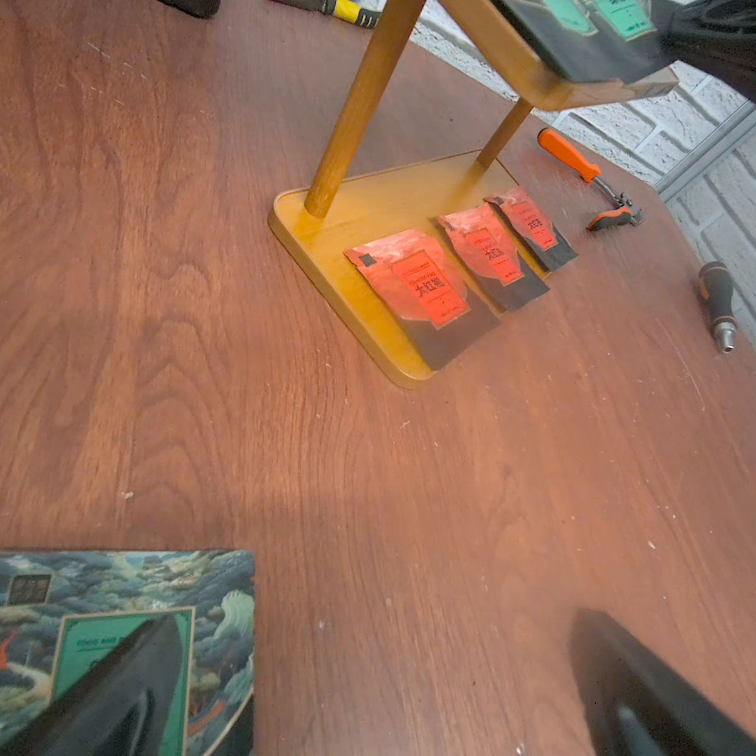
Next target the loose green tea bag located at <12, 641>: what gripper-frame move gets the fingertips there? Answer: Estimate: 4.2 in left, 1.2 in down and 0.7 in forward.
